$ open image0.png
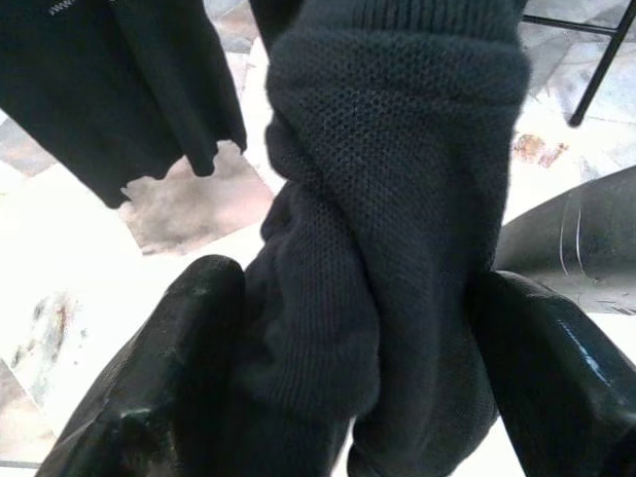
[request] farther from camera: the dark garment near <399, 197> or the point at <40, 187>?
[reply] the point at <40, 187>
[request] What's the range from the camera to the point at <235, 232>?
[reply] 94 cm
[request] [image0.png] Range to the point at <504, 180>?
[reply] 8 cm
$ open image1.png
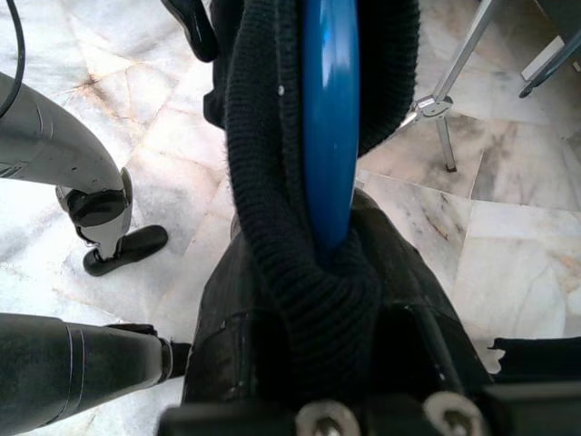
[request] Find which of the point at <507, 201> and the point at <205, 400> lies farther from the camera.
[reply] the point at <507, 201>
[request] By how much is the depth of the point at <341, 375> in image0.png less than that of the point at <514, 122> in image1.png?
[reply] 113 cm
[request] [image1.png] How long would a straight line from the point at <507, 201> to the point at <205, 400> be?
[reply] 122 cm
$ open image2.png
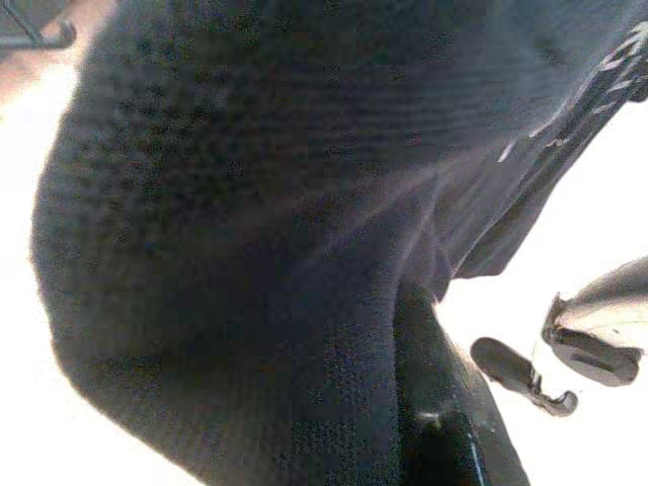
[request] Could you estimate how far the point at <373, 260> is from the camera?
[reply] 7 cm
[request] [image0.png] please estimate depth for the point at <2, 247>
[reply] 98 cm
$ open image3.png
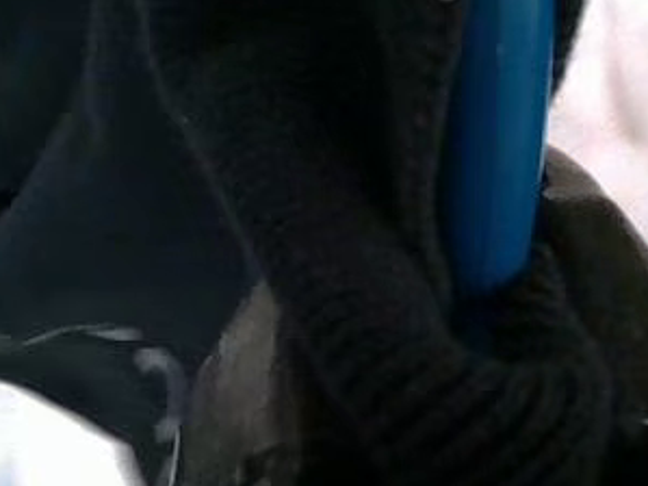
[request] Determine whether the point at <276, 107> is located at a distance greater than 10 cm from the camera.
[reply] nope
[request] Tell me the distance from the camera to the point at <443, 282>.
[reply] 6 cm
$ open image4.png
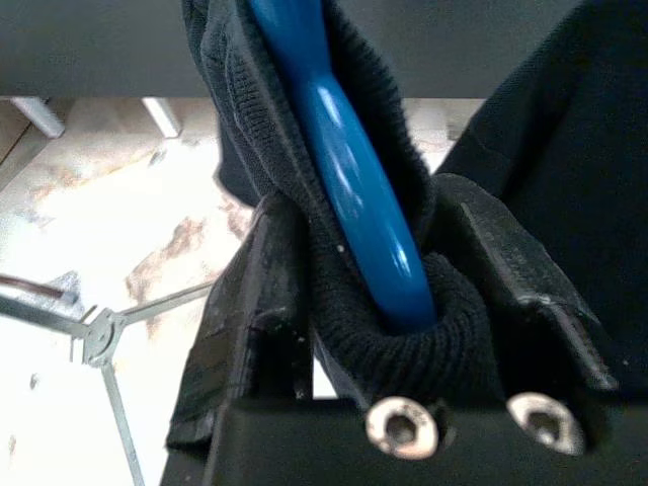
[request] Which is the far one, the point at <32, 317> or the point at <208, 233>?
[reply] the point at <208, 233>
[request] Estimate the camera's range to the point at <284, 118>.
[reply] 6 cm
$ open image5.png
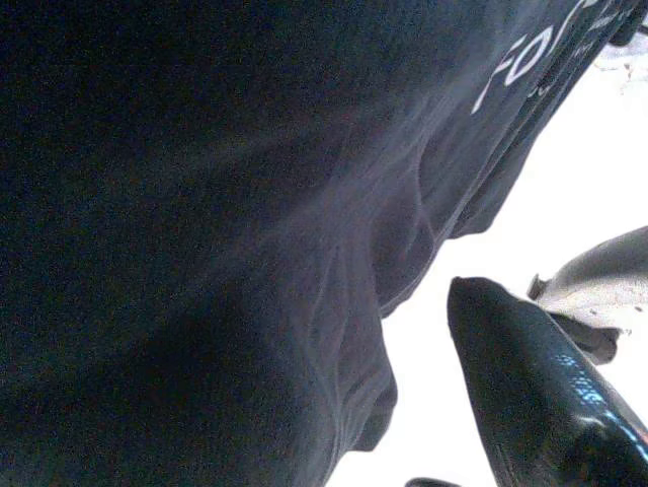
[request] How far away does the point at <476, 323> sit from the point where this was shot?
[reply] 8 cm
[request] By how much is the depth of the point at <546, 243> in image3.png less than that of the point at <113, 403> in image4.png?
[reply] 55 cm
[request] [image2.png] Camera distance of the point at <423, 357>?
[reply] 6 cm
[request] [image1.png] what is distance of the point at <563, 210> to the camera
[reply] 110 cm
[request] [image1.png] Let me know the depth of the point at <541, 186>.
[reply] 113 cm
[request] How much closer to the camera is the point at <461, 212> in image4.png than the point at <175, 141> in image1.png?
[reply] 93 cm
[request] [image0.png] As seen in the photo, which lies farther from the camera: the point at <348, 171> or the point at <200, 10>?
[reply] the point at <200, 10>
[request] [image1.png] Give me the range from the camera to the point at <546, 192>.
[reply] 112 cm
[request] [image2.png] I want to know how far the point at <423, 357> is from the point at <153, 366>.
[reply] 4 cm
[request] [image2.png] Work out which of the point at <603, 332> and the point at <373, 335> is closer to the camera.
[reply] the point at <373, 335>
